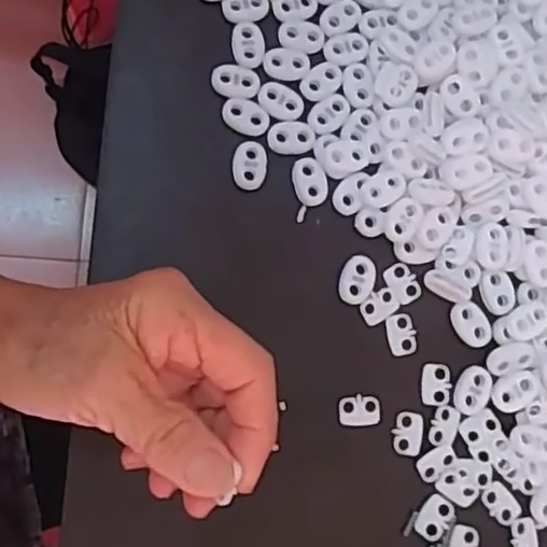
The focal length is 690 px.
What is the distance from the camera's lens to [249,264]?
32.0 centimetres

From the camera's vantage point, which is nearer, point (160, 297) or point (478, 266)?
point (160, 297)

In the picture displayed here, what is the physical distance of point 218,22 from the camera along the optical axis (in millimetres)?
327

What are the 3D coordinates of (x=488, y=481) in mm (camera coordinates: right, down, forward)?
(98, 94, 324)

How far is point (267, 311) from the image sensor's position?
0.318 m

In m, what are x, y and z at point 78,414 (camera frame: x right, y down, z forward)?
(-0.067, 0.048, 0.240)

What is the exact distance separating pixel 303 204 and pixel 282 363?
0.074 metres

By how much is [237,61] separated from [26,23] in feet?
3.050

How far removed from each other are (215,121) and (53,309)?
0.406 feet

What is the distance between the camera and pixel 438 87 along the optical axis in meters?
0.331

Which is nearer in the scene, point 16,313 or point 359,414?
point 16,313

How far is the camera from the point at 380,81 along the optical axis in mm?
329

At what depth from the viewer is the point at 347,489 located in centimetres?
31.7

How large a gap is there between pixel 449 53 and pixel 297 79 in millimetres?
73

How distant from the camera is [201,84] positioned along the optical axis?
1.057 ft

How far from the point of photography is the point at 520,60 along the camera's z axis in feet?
1.088

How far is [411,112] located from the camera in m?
0.326

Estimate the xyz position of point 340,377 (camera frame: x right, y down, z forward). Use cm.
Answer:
(3.0, 4.6, 31.7)

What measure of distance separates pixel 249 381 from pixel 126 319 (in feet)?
0.160

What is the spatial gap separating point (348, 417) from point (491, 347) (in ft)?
0.247

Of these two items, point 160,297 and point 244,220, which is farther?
point 244,220
